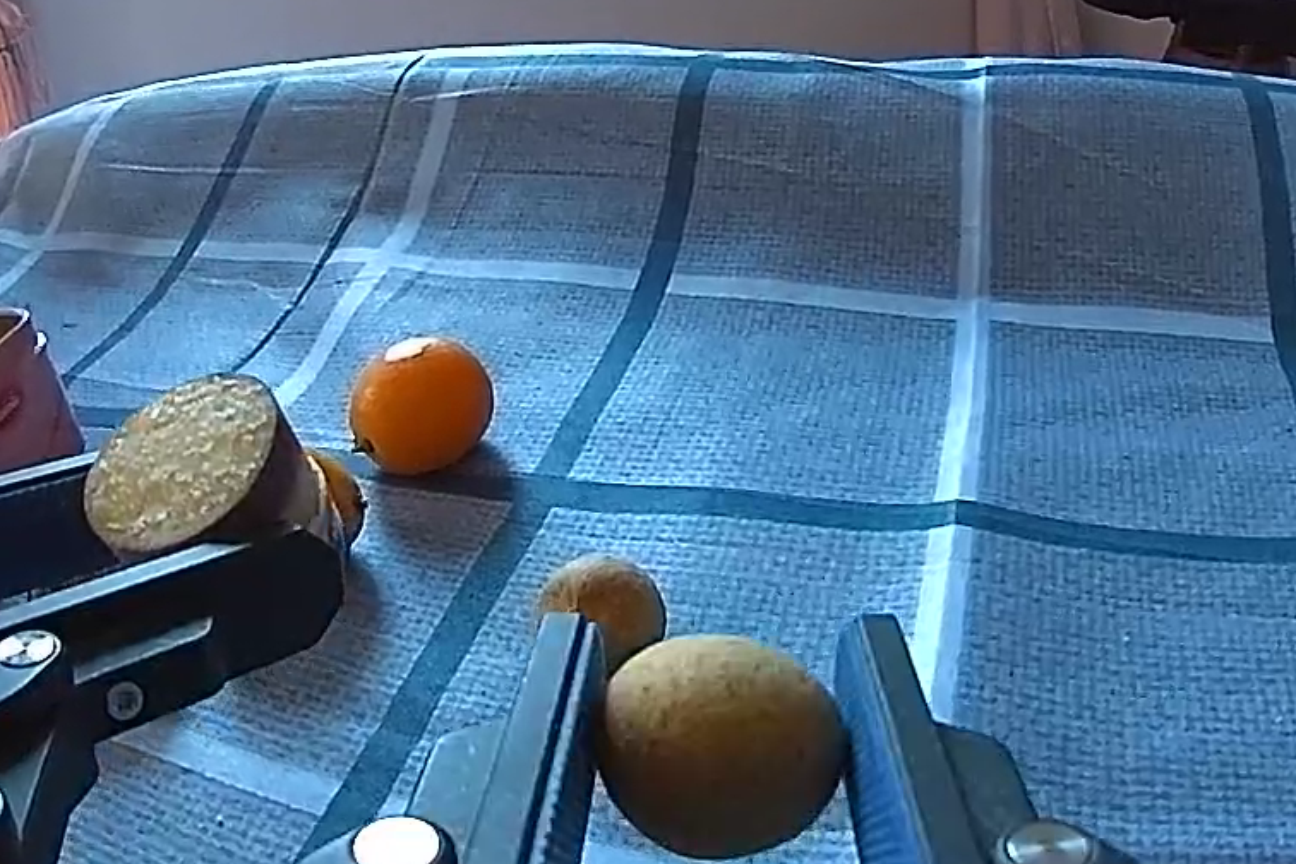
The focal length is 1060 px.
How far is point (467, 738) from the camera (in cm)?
9.7
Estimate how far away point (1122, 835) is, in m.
0.16
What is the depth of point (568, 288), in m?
0.35
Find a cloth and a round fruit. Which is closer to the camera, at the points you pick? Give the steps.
Cloth: pixel (1036, 364), depth ≈ 30.1 cm
Round fruit: pixel (417, 410), depth ≈ 27.2 cm
Comparison: 27.2 < 30.1
Closer to the camera: round fruit
